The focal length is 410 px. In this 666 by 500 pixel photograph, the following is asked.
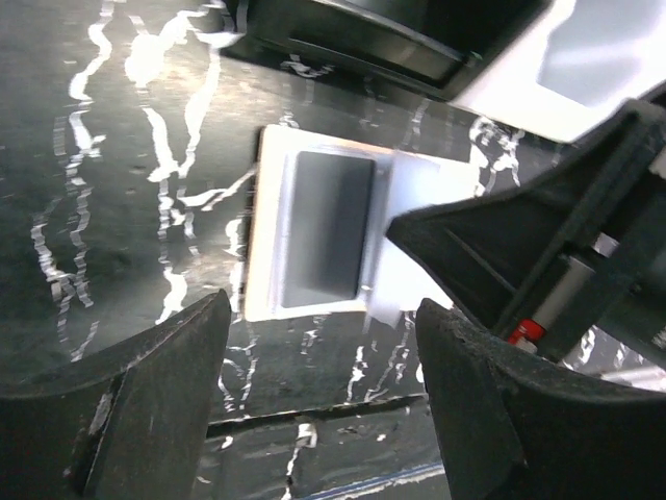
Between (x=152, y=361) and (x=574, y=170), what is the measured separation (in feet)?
0.47

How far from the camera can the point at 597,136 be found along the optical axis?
0.433 feet

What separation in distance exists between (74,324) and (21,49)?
0.12 m

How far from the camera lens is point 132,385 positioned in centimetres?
7.8

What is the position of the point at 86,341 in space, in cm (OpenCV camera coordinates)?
(-11.2, 4.2, 19.0)

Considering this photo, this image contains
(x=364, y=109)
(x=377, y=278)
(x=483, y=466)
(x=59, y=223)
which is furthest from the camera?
(x=377, y=278)

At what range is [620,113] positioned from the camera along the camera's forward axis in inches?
4.95

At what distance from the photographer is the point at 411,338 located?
302 millimetres

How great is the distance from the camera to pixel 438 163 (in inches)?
10.47

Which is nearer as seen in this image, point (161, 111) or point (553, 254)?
point (553, 254)

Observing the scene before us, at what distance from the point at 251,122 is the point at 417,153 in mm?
112

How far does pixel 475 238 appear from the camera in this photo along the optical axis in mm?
180

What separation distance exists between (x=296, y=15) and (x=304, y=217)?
0.10 meters

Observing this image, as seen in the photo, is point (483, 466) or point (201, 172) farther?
point (201, 172)

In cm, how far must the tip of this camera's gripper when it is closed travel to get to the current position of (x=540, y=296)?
8.2

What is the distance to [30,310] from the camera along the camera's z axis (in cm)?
17.6

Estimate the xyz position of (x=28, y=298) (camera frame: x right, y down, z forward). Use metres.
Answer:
(-0.128, 0.020, 0.174)

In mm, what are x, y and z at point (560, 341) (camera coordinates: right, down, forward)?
(84, 31, 144)

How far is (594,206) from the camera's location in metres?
0.13

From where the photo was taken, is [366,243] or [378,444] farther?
[378,444]

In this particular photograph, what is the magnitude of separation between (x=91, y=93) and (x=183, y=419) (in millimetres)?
139

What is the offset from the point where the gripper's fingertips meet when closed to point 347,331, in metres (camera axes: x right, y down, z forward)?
(0.016, 0.033, 0.120)

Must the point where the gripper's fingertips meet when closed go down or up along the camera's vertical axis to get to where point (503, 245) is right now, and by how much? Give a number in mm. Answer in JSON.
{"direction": "up", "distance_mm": 22}

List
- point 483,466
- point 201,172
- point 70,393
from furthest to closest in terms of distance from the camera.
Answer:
1. point 201,172
2. point 483,466
3. point 70,393

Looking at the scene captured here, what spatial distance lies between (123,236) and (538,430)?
0.18 m

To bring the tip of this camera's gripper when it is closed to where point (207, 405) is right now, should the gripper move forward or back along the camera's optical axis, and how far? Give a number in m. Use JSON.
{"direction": "back", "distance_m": 0.024}

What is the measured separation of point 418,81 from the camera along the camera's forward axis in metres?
0.21
